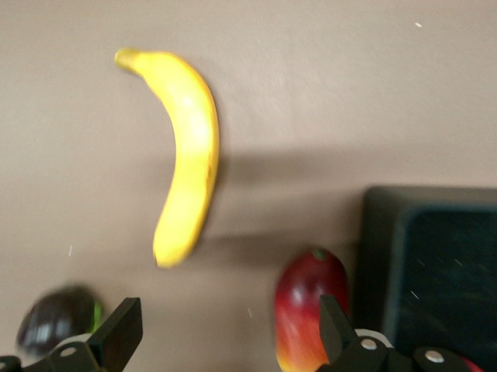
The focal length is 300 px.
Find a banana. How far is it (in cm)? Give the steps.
Pixel: (185, 96)
Edges: (158, 52), (197, 242)
Apparent span = √((197 - 158)² + (242 - 52)²) = 194 px
True span ≈ 16.0 cm
Distance = focal length × true span / apparent span = 300 × 16.0 / 194 = 24.7 cm
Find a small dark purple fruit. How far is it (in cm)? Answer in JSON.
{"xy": [67, 311], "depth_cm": 26.9}
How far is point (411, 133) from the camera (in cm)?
25.6
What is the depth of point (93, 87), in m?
0.27
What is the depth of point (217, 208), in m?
0.28
